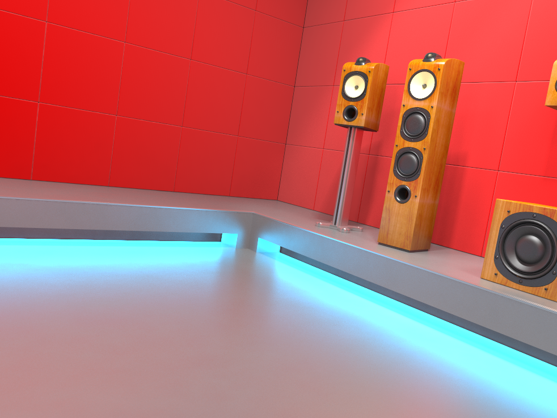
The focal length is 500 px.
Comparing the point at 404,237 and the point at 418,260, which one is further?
the point at 404,237

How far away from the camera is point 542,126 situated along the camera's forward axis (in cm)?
266

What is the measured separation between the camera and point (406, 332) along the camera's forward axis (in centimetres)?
211

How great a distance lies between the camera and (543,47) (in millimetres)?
2675

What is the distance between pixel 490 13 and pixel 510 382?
2153 mm

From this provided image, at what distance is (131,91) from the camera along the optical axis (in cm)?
354

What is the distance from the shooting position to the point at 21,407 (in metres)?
1.15

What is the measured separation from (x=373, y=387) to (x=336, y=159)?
254cm

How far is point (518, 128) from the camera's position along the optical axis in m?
2.76

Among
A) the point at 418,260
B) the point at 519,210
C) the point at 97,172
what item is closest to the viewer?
the point at 519,210

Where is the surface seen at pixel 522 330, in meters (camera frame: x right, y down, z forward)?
(0.92, 0.46, 1.89)

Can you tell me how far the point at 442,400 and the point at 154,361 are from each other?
0.87m

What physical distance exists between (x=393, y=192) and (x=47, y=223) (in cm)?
182

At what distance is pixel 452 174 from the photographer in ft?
10.1

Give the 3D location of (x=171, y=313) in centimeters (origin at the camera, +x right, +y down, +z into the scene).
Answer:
(-41, 40, 191)

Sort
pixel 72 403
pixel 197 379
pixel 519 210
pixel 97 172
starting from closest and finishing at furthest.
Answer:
pixel 72 403 → pixel 197 379 → pixel 519 210 → pixel 97 172

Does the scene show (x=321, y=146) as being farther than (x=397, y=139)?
Yes

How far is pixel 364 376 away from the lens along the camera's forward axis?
1.61 m

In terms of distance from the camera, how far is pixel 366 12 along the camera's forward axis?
12.2ft

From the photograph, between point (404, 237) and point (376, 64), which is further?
point (376, 64)

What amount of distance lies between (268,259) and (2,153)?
1780 millimetres

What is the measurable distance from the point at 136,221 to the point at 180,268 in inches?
19.0

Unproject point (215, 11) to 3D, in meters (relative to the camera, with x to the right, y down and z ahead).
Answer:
(-0.48, -1.49, 3.80)
